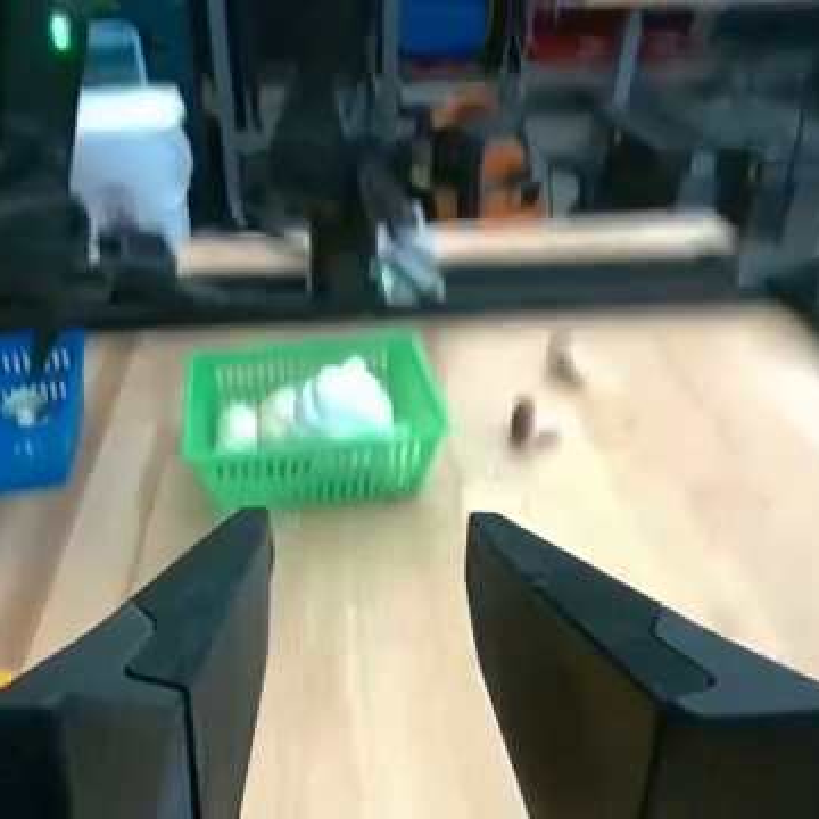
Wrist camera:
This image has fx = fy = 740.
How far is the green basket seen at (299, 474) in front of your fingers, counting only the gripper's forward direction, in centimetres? ~28.9 cm
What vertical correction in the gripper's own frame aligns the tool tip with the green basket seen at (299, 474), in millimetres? 127 mm down
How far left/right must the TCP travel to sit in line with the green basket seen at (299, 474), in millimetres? 15 mm left
